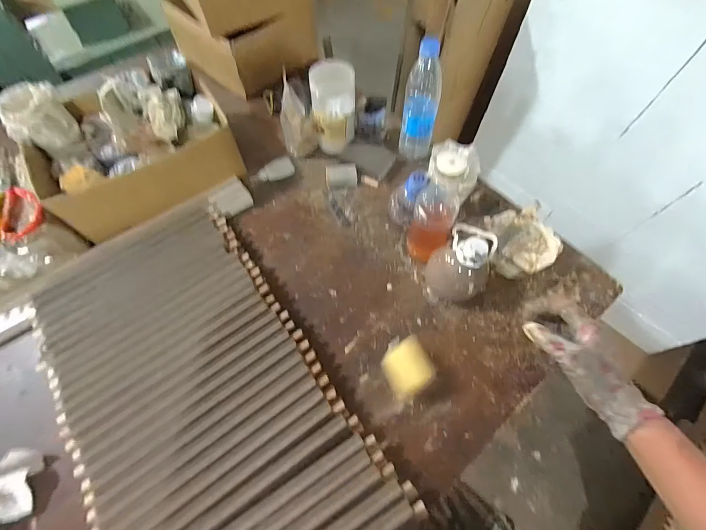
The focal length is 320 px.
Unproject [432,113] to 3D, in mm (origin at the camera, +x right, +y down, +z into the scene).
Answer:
(149, -285, 602)

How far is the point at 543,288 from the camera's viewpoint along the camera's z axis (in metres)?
0.539

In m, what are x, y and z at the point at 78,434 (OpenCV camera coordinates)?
(-0.350, 0.215, 0.408)

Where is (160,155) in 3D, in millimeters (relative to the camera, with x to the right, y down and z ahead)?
(-344, -195, 571)

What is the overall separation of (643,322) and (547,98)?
81.7cm

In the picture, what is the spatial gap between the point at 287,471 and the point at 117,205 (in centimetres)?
51.5

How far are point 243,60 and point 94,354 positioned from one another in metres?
0.617

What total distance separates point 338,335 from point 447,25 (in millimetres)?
725

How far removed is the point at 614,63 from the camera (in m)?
0.716

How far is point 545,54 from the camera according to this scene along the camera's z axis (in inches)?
31.17

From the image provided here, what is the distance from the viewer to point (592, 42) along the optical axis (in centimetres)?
72.1

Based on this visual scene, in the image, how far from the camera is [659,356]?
109.8cm

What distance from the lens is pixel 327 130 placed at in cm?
63.7

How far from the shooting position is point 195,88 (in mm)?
626

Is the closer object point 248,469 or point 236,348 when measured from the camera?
point 248,469

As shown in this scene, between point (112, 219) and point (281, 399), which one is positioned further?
point (112, 219)

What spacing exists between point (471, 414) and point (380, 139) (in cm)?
54.2

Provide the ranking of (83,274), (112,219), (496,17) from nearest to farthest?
1. (83,274)
2. (112,219)
3. (496,17)

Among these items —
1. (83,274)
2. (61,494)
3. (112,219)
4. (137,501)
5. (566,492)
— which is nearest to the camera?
(137,501)

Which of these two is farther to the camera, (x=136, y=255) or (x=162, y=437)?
(x=136, y=255)

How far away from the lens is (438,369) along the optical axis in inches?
19.02

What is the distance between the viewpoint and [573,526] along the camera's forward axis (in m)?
1.003

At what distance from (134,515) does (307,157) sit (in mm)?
629
